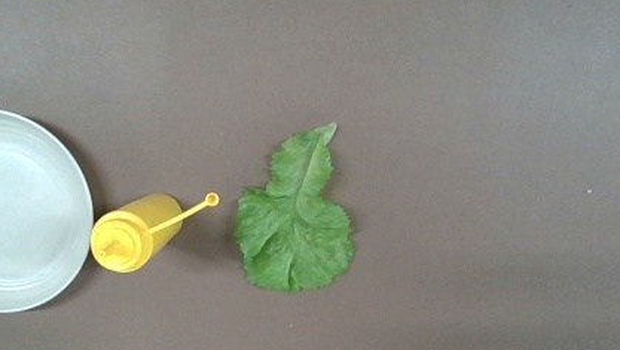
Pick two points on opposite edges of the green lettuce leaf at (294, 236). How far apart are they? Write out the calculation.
True size ≈ 14.2 cm
Opposite edges: (281, 146), (302, 289)
Size in pixels = √((302 - 281)² + (289 - 146)²) = 145 px
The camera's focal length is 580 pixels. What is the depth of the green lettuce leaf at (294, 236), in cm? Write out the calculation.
Distance = focal length · true size / size in pixels = 580 · 14.2 / 145 = 56.8 cm
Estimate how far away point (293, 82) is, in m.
0.55
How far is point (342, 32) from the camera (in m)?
0.54
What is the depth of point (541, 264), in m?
0.57
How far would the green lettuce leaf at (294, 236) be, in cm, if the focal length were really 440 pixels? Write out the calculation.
Distance = focal length · true size / size in pixels = 440 · 14.2 / 145 = 43.1 cm
